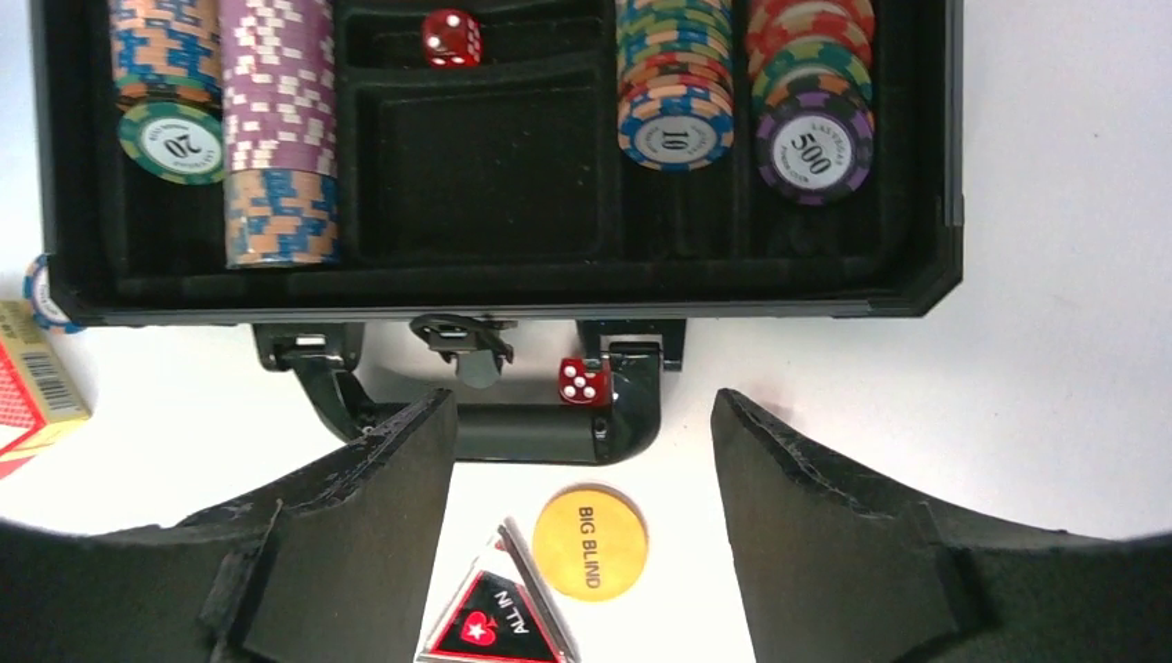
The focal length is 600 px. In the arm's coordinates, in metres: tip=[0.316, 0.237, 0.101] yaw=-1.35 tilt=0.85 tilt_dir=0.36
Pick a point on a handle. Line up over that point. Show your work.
Handle: at (525, 428)
Where the gripper would land: (610, 371)
Gap right in the image ≈ -0.035 m
Gap up in the image ≈ -0.025 m
Image right, in the arm's axes = (cos(yaw), sin(yaw)) = (cos(-1.35), sin(-1.35)) = (0.219, -0.976)
Image up, in the arm's axes = (-sin(yaw), cos(yaw)) = (0.976, 0.219)
Move = gap right × image right + gap up × image up = -0.035 × (0.219, -0.976) + (-0.025) × (0.976, 0.219) = (-0.032, 0.029) m
Target = tip + move = (0.316, 0.237) + (-0.032, 0.029) = (0.284, 0.266) m
Length of the move = √((-0.032)² + 0.029²) = 0.043 m
Lined up before the move (within 0.02 m)? 0.043 ≥ 0.02, so no
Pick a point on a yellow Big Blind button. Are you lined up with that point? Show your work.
Yellow Big Blind button: at (589, 543)
Where the gripper would land: (610, 371)
Gap right in the image ≈ -0.013 m
Gap up in the image ≈ -0.076 m
Image right, in the arm's axes = (cos(yaw), sin(yaw)) = (cos(-1.35), sin(-1.35)) = (0.219, -0.976)
Image up, in the arm's axes = (-sin(yaw), cos(yaw)) = (0.976, 0.219)
Move = gap right × image right + gap up × image up = -0.013 × (0.219, -0.976) + (-0.076) × (0.976, 0.219) = (-0.077, -0.004) m
Target = tip + move = (0.316, 0.237) + (-0.077, -0.004) = (0.239, 0.233) m
Length of the move = √((-0.077)² + (-0.004)²) = 0.077 m
Lined up (within 0.02 m)? 0.077 ≥ 0.02, so no
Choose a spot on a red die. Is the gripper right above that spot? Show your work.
Red die: at (582, 383)
Where the gripper would land: (610, 371)
Gap right in the image ≈ -0.014 m
Gap up in the image ≈ -0.007 m
Image right, in the arm's axes = (cos(yaw), sin(yaw)) = (cos(-1.35), sin(-1.35)) = (0.219, -0.976)
Image up, in the arm's axes = (-sin(yaw), cos(yaw)) = (0.976, 0.219)
Move = gap right × image right + gap up × image up = -0.014 × (0.219, -0.976) + (-0.007) × (0.976, 0.219) = (-0.010, 0.012) m
Target = tip + move = (0.316, 0.237) + (-0.010, 0.012) = (0.306, 0.249) m
Length of the move = √((-0.010)² + 0.012²) = 0.016 m
Lined up (within 0.02 m)? 0.016 < 0.02, so yes
